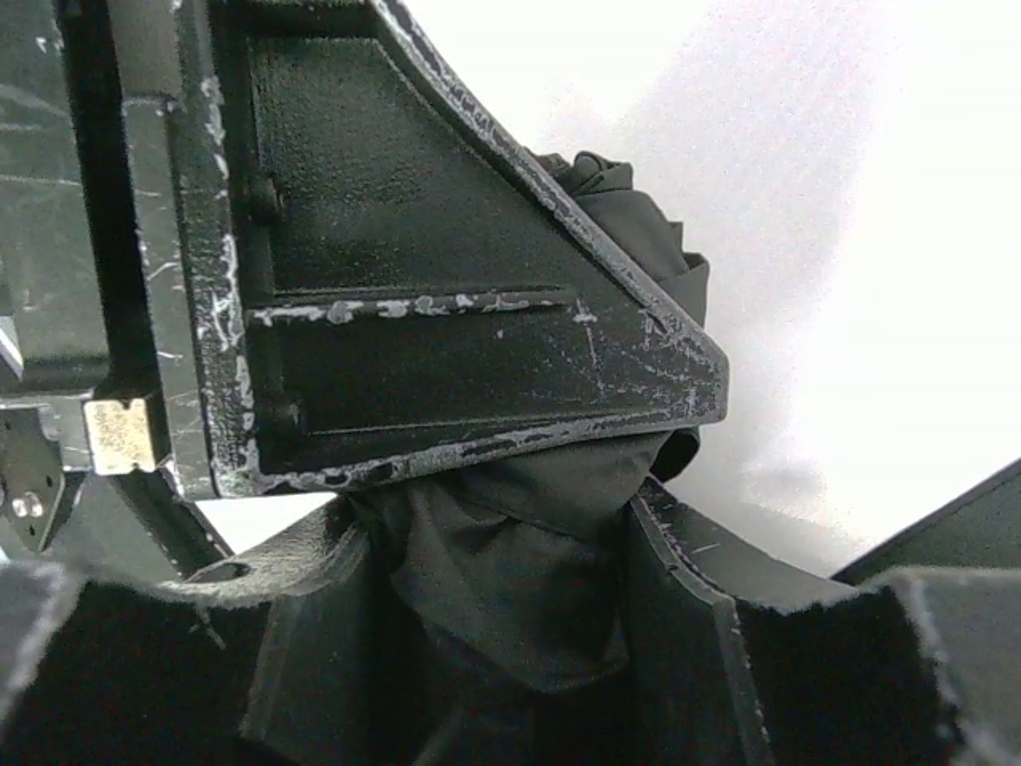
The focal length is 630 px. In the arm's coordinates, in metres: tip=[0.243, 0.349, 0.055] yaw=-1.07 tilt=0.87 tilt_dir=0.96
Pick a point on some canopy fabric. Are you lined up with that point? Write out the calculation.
Canopy fabric: pixel (511, 559)
Spot straight below the gripper: (594, 421)
Error right in the image: about 0.020 m (measured parallel to the ground, though from here the point appears left of the landing spot)
Error up in the image: about -0.007 m
Image right, in the arm's axes = (cos(yaw), sin(yaw)) = (cos(-1.07), sin(-1.07)) = (0.480, -0.877)
Image up, in the arm's axes = (-sin(yaw), cos(yaw)) = (0.877, 0.480)
Move = error right * image right + error up * image up = 0.020 * (0.480, -0.877) + (-0.007) * (0.877, 0.480) = (0.003, -0.021) m
Goal = tip + move = (0.243, 0.349) + (0.003, -0.021) = (0.246, 0.328) m
Distance to move = sqrt(0.003^2 + (-0.021)^2) = 0.021 m
Lined up (within 0.02 m)? 0.021 >= 0.02, so no
